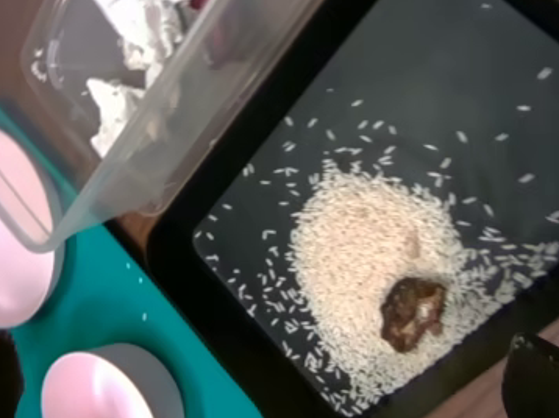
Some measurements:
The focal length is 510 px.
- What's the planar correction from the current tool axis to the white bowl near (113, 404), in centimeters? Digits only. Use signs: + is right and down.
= -12.3, 27.7
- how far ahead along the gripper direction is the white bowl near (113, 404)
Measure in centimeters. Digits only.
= 22.9
